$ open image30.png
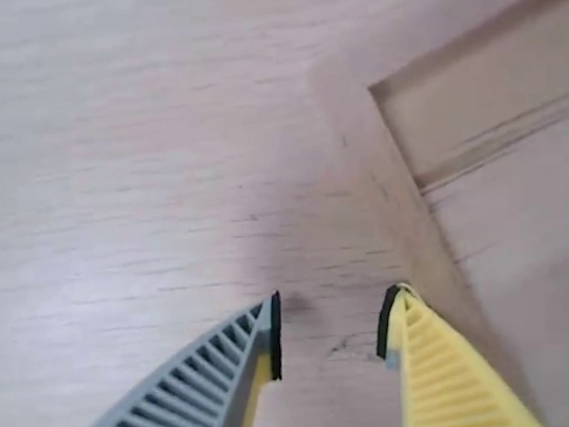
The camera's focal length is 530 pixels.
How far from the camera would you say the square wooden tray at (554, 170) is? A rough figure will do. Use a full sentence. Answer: The estimated depth of the square wooden tray at (554, 170) from the camera is 4 in.
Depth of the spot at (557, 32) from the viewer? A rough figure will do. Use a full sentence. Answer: In this image, the depth of the spot at (557, 32) is roughly 4 in.
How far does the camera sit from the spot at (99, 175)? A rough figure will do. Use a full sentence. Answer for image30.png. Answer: As far as I can tell, the spot at (99, 175) is 5 in from the camera.
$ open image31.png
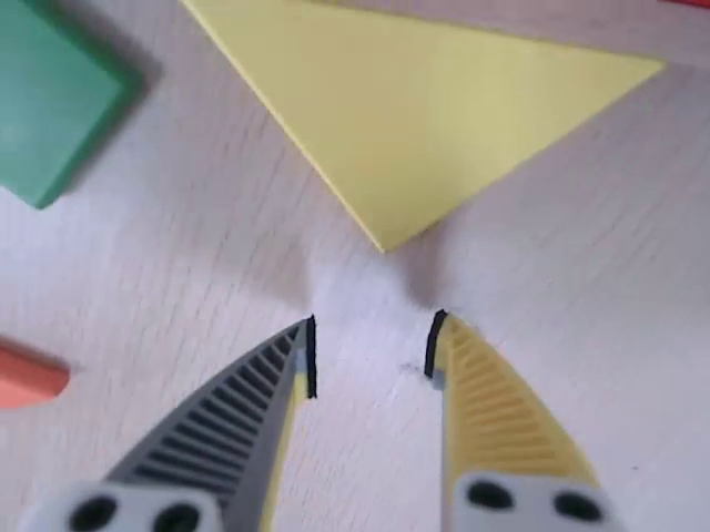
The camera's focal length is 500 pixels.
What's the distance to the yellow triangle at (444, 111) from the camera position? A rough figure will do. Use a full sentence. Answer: The range from the camera to the yellow triangle at (444, 111) is 4 in.
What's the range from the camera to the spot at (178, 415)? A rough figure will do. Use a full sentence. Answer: The distance between the camera and the spot at (178, 415) comes out to 4 in.
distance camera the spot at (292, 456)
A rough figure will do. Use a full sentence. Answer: Looking through the camera, the spot at (292, 456) is about 6 in away.
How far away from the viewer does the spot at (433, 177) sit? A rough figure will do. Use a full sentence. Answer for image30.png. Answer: The estimated depth of the spot at (433, 177) from the camera is 4 in.
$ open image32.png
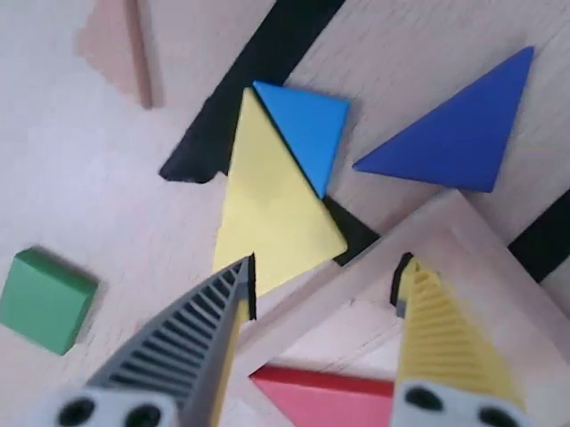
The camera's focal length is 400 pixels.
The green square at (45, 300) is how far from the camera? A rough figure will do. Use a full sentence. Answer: The green square at (45, 300) lies at roughly 7 in from the camera.
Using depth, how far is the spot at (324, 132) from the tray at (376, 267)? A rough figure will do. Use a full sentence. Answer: The actual distance between the spot at (324, 132) and the tray at (376, 267) is close to 2 in.
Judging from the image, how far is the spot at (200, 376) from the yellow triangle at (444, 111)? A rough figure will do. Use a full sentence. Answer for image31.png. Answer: Measured point to point, the spot at (200, 376) and the yellow triangle at (444, 111) are 4 in apart.
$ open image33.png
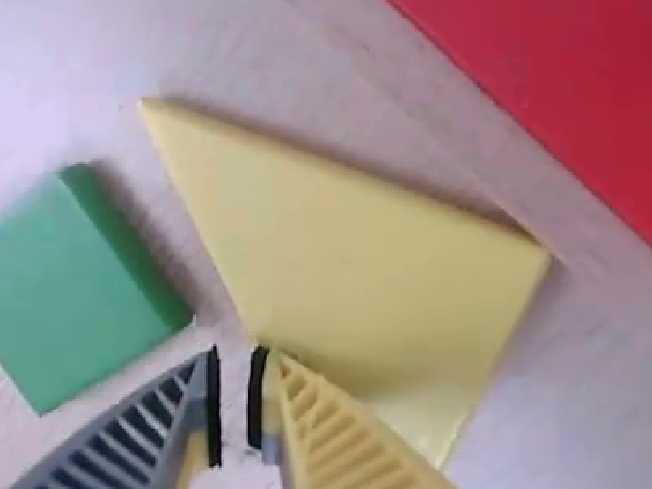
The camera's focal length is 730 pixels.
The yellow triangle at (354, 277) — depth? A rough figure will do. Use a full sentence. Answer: From the viewpoint of this photo, the yellow triangle at (354, 277) is 5 in away.
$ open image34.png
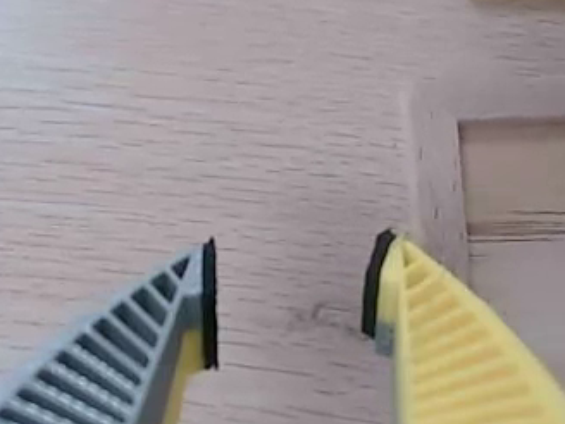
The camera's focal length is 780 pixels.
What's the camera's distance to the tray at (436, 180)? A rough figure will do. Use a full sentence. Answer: The z-distance from the camera to the tray at (436, 180) is 7 in.
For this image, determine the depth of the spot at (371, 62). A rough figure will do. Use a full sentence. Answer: The spot at (371, 62) has a depth from the camera of 7 in.
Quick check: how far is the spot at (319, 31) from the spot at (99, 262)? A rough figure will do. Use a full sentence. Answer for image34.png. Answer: The straight-line distance between the spot at (319, 31) and the spot at (99, 262) is 3 in.
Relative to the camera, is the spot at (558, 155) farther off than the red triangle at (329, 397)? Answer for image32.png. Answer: No.
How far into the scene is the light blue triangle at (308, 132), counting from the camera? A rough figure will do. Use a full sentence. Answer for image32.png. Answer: Relative to the camera, the light blue triangle at (308, 132) sits at a depth of 5 in.
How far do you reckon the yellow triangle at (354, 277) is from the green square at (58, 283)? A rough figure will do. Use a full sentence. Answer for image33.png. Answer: The yellow triangle at (354, 277) and the green square at (58, 283) sit about 2 in from each other.
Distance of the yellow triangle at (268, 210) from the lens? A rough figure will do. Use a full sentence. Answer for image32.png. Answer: The range from the camera to the yellow triangle at (268, 210) is 6 in.
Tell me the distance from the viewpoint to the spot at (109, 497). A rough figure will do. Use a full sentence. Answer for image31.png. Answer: Along the camera's viewing axis, the spot at (109, 497) is 3 in out.
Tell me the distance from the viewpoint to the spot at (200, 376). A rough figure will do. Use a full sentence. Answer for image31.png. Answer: Relative to the camera, the spot at (200, 376) sits at a depth of 6 in.
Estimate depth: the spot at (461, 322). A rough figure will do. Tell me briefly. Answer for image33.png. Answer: The scene depth at the spot at (461, 322) is 5 in.
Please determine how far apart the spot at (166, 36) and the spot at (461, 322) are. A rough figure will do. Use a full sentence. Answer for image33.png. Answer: The vector from the spot at (166, 36) to the spot at (461, 322) has a length of 3 in.
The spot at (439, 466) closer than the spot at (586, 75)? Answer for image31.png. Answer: No.
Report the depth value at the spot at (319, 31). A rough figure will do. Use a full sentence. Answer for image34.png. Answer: From the lens, the spot at (319, 31) is about 7 in away.
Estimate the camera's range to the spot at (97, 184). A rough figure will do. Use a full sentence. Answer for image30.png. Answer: Along the camera's viewing axis, the spot at (97, 184) is 5 in out.
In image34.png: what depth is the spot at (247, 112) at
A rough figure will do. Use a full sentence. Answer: From where the picture was taken, the spot at (247, 112) is about 7 in away.
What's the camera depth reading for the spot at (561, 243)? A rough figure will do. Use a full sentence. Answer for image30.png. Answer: Relative to the camera, the spot at (561, 243) sits at a depth of 5 in.
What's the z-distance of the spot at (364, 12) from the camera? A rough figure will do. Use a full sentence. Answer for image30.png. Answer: Measured from the camera, the spot at (364, 12) is 4 in away.
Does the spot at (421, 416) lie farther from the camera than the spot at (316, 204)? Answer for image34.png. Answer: No.
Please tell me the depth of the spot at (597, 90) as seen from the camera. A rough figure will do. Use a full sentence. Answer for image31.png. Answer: Relative to the camera, the spot at (597, 90) sits at a depth of 4 in.
